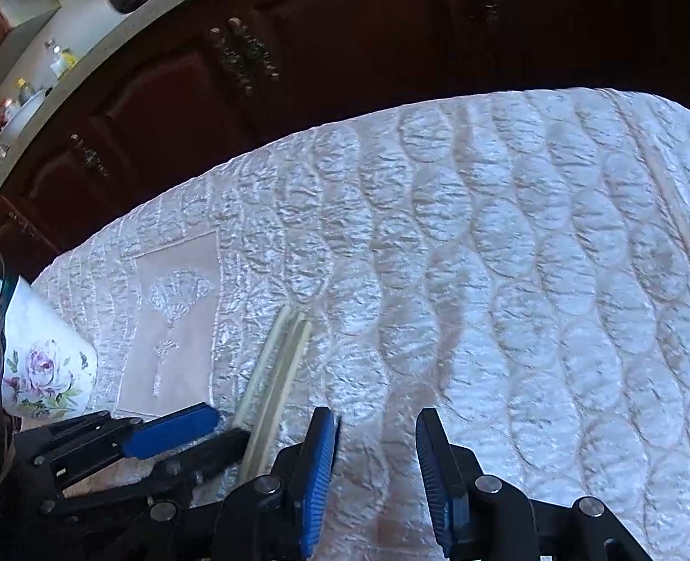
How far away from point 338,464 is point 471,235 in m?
0.13

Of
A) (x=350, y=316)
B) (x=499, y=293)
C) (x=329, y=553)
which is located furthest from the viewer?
(x=350, y=316)

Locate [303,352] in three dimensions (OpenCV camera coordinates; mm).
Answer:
(-22, 38, 179)

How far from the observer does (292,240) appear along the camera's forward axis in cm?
21.1

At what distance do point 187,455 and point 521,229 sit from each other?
0.20 m

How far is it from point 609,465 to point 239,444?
0.566ft

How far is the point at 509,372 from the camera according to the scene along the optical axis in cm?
13.6

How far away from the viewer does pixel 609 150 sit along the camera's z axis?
151mm

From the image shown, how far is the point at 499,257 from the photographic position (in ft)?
0.54

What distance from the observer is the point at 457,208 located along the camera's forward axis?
179mm

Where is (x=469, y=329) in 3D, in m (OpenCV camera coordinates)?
(0.059, 0.022, 0.154)

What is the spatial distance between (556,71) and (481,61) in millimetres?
155

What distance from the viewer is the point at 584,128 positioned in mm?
159

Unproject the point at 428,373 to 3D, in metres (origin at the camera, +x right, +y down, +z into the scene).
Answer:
(0.038, 0.042, 0.149)

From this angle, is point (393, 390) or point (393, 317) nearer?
point (393, 390)

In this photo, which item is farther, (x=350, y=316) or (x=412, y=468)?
(x=350, y=316)

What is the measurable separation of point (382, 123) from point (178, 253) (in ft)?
0.57

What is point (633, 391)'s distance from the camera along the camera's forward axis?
0.11 metres

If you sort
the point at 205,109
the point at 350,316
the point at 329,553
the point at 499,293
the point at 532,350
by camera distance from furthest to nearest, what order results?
the point at 205,109, the point at 350,316, the point at 499,293, the point at 532,350, the point at 329,553

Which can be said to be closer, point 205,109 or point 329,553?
point 329,553

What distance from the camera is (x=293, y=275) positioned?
0.678ft

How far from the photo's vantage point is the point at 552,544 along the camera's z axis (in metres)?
0.05

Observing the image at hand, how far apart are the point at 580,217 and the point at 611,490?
13.5cm
